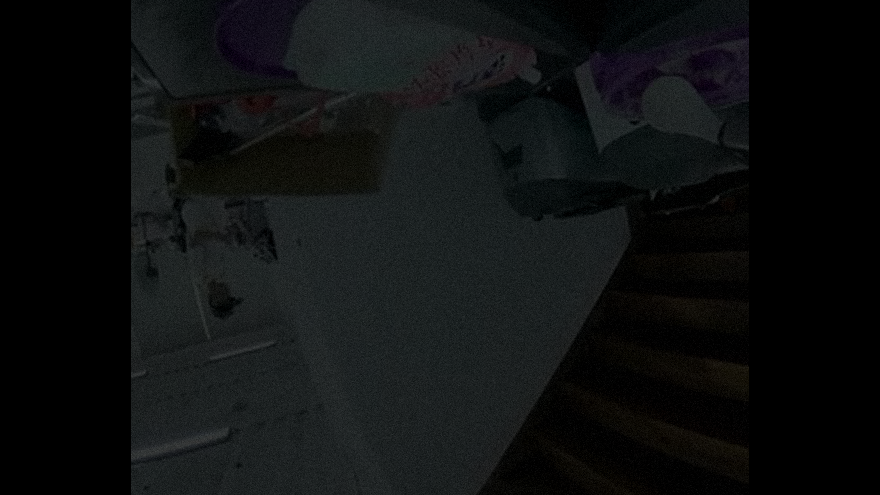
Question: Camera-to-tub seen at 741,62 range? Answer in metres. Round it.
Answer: 0.16

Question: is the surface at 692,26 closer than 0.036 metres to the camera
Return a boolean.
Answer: False

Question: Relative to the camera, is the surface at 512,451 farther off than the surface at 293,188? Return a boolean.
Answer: True

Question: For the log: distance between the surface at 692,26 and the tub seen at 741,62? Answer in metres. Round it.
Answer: 0.24

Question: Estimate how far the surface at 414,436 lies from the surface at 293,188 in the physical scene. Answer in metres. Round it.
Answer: 1.11

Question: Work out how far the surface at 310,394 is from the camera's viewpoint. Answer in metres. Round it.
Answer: 3.77

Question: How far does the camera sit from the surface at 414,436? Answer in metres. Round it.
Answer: 1.38

